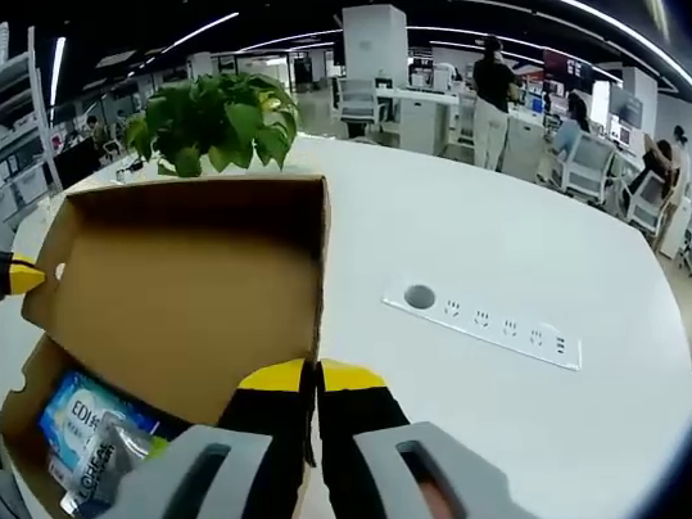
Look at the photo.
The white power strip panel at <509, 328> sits 26 cm from the camera.
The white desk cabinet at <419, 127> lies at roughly 254 cm from the camera.
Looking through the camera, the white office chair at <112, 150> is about 412 cm away.
